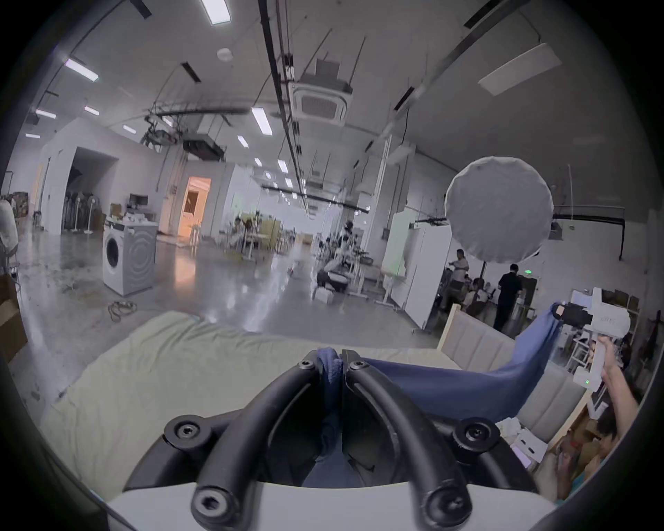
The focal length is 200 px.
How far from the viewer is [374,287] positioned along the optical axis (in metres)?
5.532

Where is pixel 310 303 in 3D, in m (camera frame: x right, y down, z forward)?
(-0.360, 0.616, 3.192)

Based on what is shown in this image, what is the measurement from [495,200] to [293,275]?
4.455 m

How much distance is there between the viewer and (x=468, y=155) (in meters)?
4.914

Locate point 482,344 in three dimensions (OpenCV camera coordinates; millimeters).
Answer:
(936, 486, 927)

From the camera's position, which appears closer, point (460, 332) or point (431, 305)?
point (460, 332)

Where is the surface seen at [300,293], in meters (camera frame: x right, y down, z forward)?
(-0.587, 0.504, 3.575)

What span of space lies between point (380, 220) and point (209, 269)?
197.64 inches

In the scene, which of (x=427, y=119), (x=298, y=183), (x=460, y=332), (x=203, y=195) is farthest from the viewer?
(x=298, y=183)

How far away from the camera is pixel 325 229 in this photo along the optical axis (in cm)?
748.0

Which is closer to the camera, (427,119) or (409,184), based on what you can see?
(427,119)

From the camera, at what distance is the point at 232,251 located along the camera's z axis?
5641 mm

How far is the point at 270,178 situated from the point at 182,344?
7.635 m

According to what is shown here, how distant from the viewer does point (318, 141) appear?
6.935m

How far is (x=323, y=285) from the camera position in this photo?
13.608ft

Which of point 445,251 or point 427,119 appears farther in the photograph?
point 427,119

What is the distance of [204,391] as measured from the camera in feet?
1.752

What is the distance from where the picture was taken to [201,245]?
5317mm

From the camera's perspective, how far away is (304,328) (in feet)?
7.467

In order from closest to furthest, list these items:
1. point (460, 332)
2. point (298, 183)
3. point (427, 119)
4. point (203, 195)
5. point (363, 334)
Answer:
point (460, 332), point (363, 334), point (427, 119), point (203, 195), point (298, 183)

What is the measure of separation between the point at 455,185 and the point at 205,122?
25.992ft

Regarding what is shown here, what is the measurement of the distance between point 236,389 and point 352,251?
3.775 metres

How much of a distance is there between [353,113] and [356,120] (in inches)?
12.93
